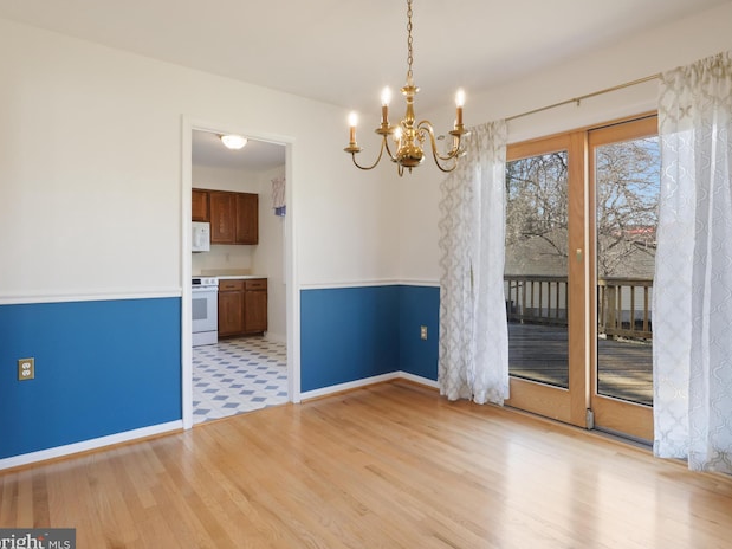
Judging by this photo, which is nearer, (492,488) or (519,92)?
(492,488)

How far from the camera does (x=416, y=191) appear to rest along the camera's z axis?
13.8 ft

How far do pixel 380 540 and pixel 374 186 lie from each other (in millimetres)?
3115

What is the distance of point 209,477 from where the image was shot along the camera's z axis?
2382mm

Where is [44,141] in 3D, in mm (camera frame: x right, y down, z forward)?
(-1918, -793, 2573)

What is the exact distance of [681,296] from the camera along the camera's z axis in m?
2.48

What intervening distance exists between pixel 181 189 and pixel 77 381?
1.42 m

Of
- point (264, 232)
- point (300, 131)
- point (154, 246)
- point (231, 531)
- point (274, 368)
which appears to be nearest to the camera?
point (231, 531)

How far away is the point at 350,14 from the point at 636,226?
220 cm

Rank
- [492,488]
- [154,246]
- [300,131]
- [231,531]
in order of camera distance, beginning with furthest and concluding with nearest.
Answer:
[300,131] > [154,246] > [492,488] > [231,531]

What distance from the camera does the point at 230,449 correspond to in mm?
2757

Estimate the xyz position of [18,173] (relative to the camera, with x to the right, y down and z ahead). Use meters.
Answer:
(-2.01, -0.58, 2.49)

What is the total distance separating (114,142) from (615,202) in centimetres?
333

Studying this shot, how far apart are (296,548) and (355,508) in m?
0.38

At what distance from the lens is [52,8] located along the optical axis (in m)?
2.36

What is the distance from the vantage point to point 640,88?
2.69 metres

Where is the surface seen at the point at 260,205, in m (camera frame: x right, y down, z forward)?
(-1.69, -1.11, 6.96)

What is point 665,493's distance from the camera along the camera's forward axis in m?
2.21

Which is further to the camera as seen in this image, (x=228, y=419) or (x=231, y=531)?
(x=228, y=419)

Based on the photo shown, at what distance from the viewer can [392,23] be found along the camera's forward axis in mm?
2513

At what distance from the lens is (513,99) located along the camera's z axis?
3375 mm

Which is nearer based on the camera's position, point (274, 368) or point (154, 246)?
point (154, 246)

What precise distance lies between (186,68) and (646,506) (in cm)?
382
